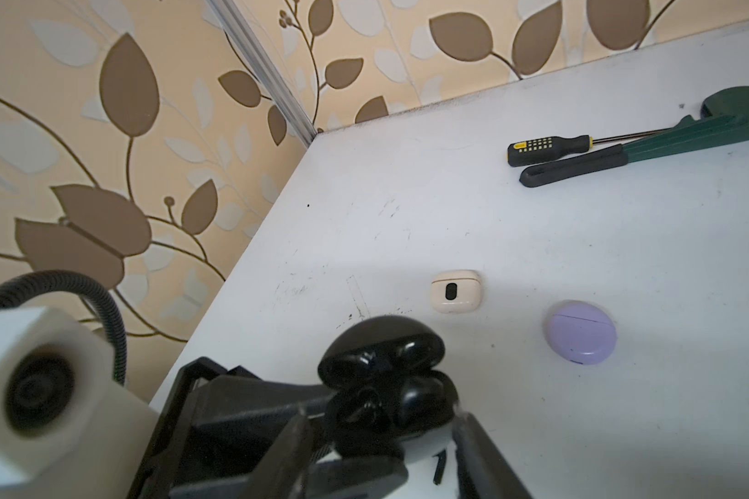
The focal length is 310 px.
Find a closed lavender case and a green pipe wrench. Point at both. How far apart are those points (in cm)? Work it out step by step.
Closed lavender case: pixel (580, 334), depth ~ 25.4 cm
Green pipe wrench: pixel (692, 132), depth ~ 31.4 cm
Offset across the image ~ 23.5 cm
Depth offset = 31.4 - 25.4 = 6.0 cm
Total distance = sqrt(offset across the image**2 + depth offset**2) = sqrt(23.5**2 + 6.0**2) = 24.3 cm
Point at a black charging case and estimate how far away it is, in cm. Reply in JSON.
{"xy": [386, 377], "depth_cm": 11.2}
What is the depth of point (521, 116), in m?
0.473
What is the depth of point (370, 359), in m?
0.113
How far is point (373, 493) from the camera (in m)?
0.111
